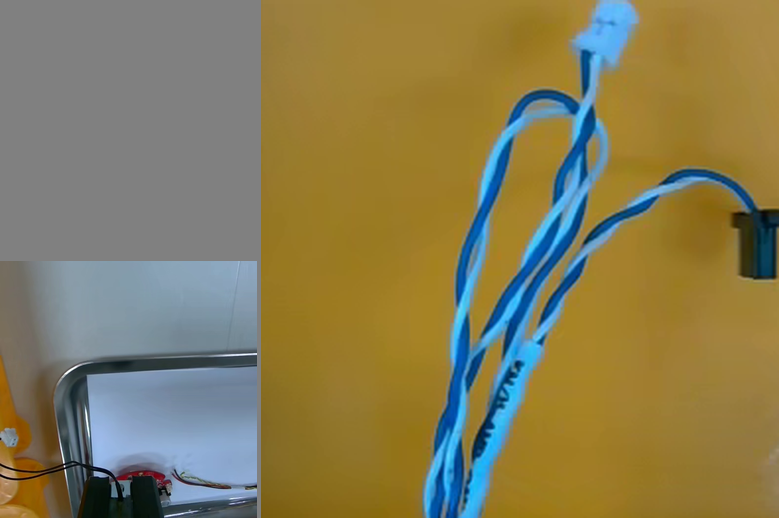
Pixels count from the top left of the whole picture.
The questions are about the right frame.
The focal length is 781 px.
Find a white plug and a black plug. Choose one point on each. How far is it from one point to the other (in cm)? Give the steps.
White plug: pixel (608, 20), depth ≈ 11.7 cm
Black plug: pixel (760, 239), depth ≈ 12.3 cm
Difference in the image plane ≈ 4.1 cm
Depth difference = 12.3 - 11.7 = 0.6 cm
Straight-line distance = √(difference in the image plane² + depth difference²) = √(4.1² + 0.6²) = 4.1 cm
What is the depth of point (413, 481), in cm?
15.5
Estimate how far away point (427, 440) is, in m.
0.151
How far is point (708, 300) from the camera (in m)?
0.133
